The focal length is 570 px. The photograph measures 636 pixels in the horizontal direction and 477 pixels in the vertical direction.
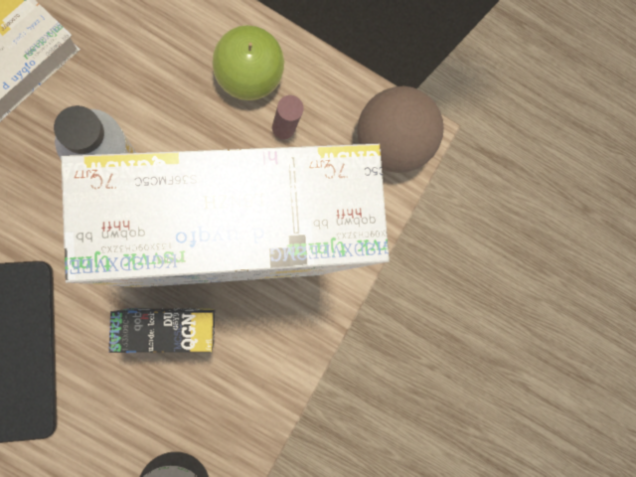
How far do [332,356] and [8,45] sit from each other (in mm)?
371

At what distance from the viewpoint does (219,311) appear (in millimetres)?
484

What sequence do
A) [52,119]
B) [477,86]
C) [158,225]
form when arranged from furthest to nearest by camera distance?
[477,86] → [52,119] → [158,225]

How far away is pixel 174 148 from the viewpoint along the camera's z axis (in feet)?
1.61

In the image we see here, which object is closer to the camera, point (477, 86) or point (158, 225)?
point (158, 225)

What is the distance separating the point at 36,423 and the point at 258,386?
180 mm

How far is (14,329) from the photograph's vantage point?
44.8 cm

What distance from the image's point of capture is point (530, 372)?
4.813ft

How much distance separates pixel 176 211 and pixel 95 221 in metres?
0.04

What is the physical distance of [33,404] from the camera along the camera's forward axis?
44.5 cm

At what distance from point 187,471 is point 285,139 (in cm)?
28.5

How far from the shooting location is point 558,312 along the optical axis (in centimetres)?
149.5

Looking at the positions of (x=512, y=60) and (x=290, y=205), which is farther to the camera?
(x=512, y=60)

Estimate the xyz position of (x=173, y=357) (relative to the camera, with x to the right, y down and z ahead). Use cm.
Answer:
(-12.2, 10.0, 47.4)

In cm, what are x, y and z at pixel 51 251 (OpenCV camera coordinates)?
(-22.3, 1.1, 46.6)

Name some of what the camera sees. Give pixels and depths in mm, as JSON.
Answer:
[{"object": "phone", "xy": [9, 352], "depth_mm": 446}, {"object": "box", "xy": [222, 215], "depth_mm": 274}, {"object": "ball", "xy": [401, 127], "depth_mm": 451}]

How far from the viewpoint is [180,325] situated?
1.300ft

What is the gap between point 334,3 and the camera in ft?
3.29
